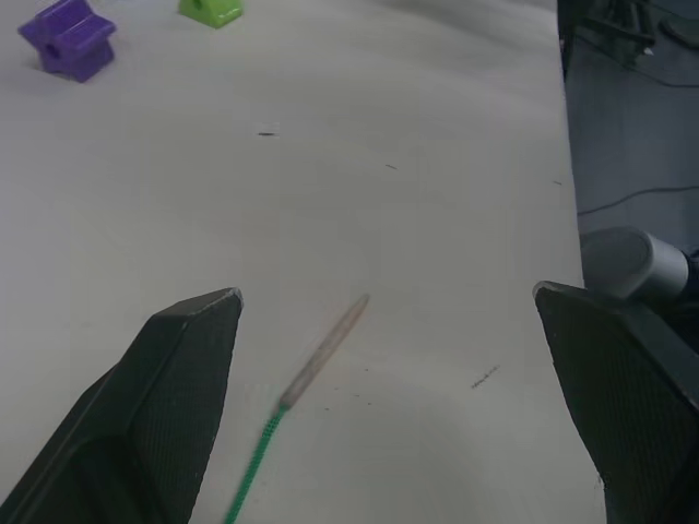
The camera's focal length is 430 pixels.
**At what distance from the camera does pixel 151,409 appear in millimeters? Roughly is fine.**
60 mm

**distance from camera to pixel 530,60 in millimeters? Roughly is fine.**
320 mm

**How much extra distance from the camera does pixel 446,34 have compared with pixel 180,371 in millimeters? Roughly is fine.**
259 mm

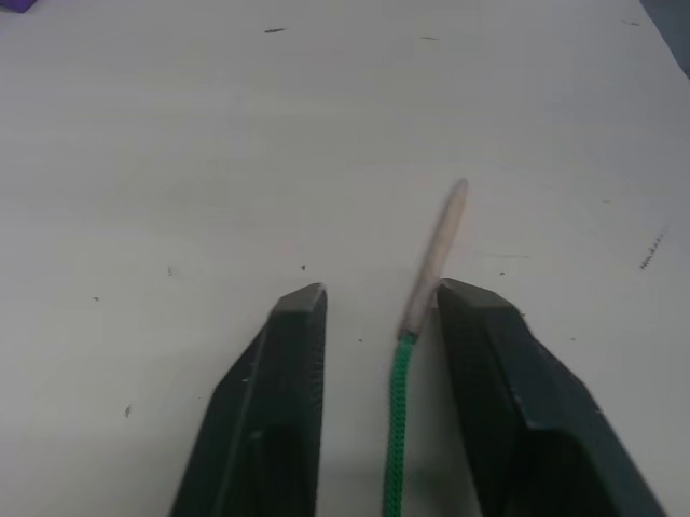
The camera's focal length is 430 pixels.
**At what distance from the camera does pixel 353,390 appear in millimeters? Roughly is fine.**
90 mm

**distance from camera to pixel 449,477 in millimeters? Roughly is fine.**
83 mm

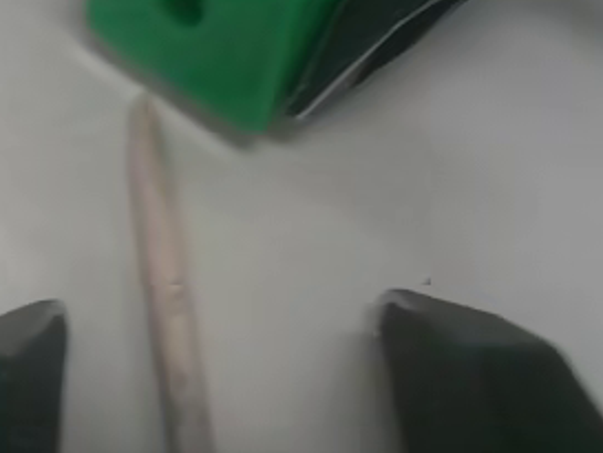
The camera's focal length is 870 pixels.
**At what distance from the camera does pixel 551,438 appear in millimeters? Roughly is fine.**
71 mm

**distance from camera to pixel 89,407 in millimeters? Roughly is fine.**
94 mm

